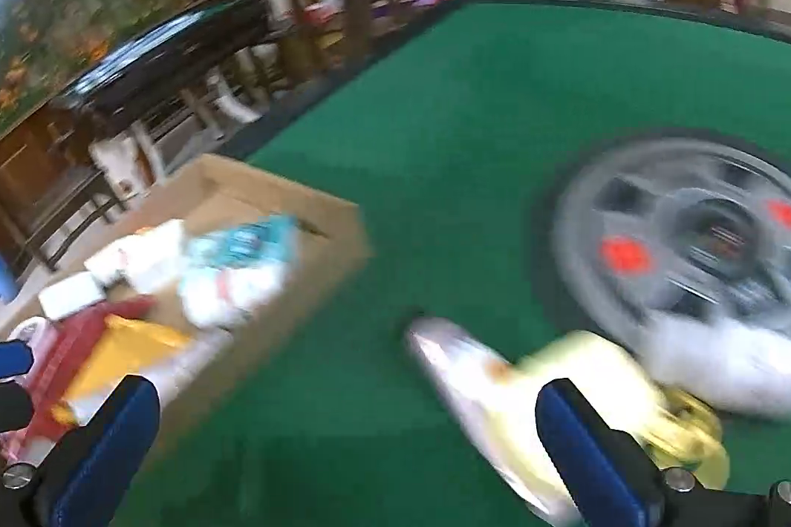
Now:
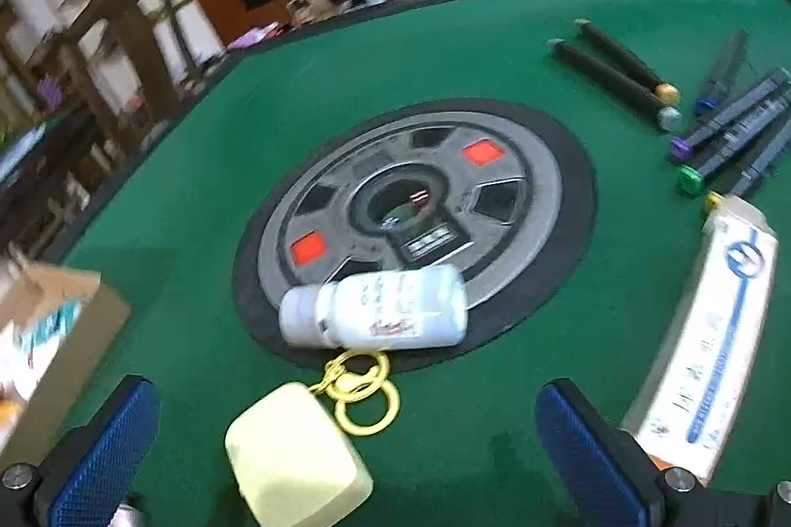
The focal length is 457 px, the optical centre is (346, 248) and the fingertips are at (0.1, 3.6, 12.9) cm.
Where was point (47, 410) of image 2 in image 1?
[247, 353]
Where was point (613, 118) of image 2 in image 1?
out of view
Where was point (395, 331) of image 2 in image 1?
[764, 395]
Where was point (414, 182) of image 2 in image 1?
[727, 220]
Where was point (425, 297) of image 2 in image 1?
out of view
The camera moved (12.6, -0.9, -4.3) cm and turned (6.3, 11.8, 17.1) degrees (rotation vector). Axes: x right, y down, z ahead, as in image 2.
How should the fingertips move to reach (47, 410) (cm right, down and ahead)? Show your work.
Match in image 1: (247, 353)
Lens distortion: too large to triangulate
Depth ≈ 24.8 cm
Right of the camera ≈ -20.3 cm
Down from the camera ≈ 11.0 cm
Offset = (right, down, depth) - fingertips = (-20.3, 11.0, 24.8) - (0.1, 3.6, 12.9) = (-20.4, 7.4, 11.9) cm
Between the fingers? no
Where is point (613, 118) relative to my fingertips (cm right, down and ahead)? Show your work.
Match in image 1: out of view, so can't triangulate
Depth ≈ 25.0 cm
Right of the camera ≈ 17.2 cm
Down from the camera ≈ -8.4 cm
Offset = (right, down, depth) - fingertips = (17.2, -8.4, 25.0) - (0.1, 3.6, 12.9) = (17.1, -12.0, 12.1) cm
Between the fingers? no
